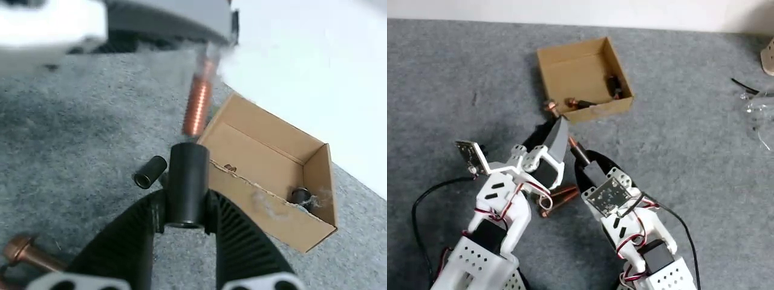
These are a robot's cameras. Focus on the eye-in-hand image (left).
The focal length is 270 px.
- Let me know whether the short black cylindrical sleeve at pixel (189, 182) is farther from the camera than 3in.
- yes
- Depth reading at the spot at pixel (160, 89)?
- about 15.8in
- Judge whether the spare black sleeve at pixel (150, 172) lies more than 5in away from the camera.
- yes
